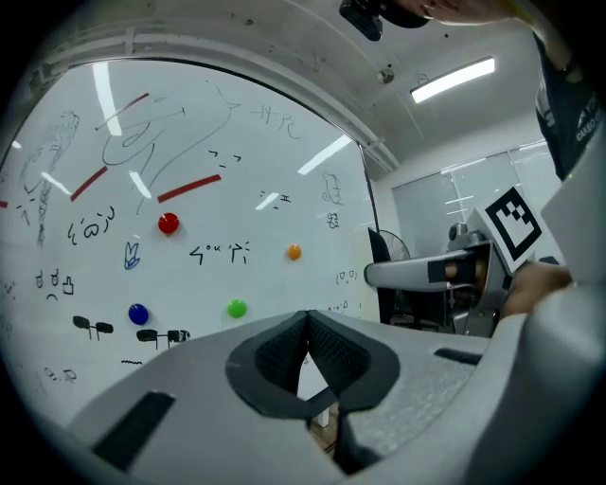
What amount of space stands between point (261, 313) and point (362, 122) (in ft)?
7.041

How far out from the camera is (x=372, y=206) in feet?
1.819

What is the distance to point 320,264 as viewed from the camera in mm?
327

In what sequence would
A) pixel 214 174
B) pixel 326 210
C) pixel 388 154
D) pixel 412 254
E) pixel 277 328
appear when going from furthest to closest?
pixel 412 254, pixel 388 154, pixel 326 210, pixel 214 174, pixel 277 328

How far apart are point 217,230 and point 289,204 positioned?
0.153m

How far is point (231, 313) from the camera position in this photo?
190mm

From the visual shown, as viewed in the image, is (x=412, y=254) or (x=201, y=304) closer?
(x=201, y=304)

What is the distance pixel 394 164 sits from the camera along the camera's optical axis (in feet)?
7.228

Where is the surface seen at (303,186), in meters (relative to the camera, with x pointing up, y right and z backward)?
(0.132, 0.000, -0.330)

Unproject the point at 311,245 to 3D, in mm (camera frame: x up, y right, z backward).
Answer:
(-11, 17, -317)

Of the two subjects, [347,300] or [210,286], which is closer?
[210,286]

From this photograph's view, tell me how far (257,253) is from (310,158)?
294mm

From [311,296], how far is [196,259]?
22.8cm

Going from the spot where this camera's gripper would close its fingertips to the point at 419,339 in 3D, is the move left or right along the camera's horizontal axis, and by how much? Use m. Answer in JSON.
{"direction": "right", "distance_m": 0.050}

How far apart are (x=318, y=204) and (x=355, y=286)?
0.854ft

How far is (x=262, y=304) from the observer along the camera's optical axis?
231 millimetres

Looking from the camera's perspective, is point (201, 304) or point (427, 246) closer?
point (201, 304)

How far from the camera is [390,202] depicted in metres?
2.488

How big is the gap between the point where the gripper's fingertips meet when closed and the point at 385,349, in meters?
0.067

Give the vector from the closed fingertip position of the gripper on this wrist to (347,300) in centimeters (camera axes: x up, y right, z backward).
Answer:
(-11.3, 11.5, -26.0)

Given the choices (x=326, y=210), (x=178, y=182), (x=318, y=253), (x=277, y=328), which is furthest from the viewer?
(x=326, y=210)

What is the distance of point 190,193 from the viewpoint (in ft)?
0.604

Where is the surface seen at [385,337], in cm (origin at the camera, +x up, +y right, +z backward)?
(-4.9, 4.2, -5.8)

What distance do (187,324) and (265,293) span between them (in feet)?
0.441

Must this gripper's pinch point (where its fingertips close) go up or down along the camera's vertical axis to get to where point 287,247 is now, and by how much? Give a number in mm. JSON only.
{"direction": "up", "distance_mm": 40}

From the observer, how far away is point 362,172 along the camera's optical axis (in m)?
0.551

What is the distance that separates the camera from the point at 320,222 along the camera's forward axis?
1.139 feet
